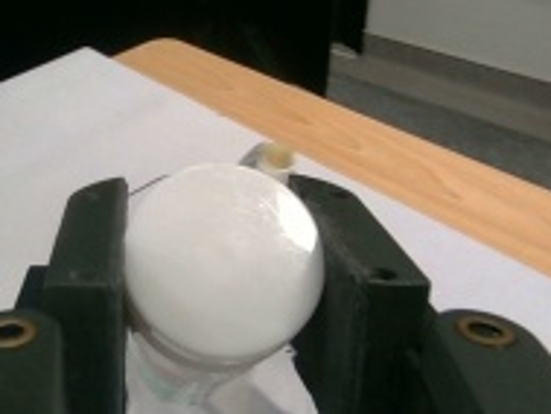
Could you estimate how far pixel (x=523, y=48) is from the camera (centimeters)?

Approximately 165.2 cm

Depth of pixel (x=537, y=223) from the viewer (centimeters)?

Approximately 43.3 cm

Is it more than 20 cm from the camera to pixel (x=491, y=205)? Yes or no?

Yes

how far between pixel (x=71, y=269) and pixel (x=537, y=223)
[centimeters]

Approximately 40.2 cm

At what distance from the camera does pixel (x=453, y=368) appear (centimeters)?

Approximately 7.0 cm

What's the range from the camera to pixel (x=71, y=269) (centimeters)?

Approximately 7.5 cm

